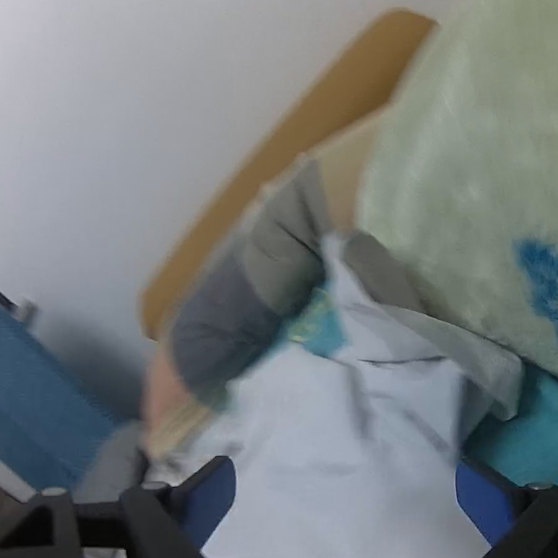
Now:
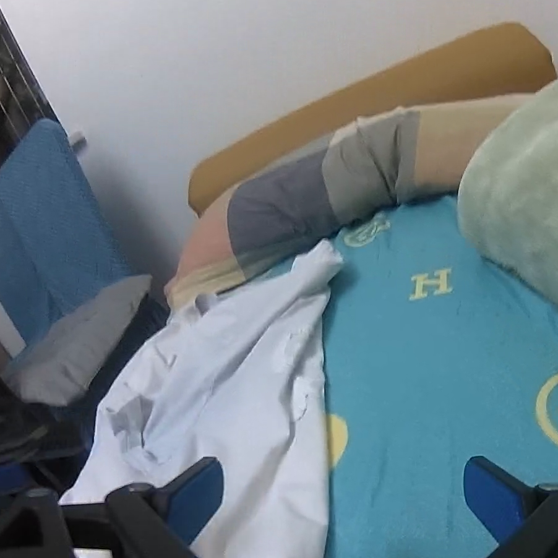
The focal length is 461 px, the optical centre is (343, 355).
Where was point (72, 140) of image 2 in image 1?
[23, 311]
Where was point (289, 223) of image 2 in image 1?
[229, 338]
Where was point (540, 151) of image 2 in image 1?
[426, 167]
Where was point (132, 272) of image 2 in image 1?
[122, 423]
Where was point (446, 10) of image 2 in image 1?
[319, 31]
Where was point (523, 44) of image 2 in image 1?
[412, 31]
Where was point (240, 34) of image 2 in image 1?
[130, 147]
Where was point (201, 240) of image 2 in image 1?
[159, 383]
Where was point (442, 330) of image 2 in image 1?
hidden
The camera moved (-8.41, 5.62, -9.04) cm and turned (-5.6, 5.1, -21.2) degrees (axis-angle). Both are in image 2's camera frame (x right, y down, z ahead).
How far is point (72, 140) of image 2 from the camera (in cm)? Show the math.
Same point in image 1: (23, 311)
Lens distortion: too large to triangulate
Depth: about 100.1 cm
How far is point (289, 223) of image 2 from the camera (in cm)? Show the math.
Same point in image 1: (229, 338)
Lens distortion: small
Without the rotation = (229, 338) rotated by (5.6, -5.1, 21.2) degrees = (206, 243)
Shift in x = 206 - 289 = -83 px
Pixels from centre = 206 - 343 = -137 px
Depth = (focal length * move right - pixels from centre * move ahead) / shift = (461 * (-8.41) - (-137) * (-9.04)) / (-83) = (-3877.01 - 1238.48) / (-83) = -5115.49 / (-83) = 61.6 cm
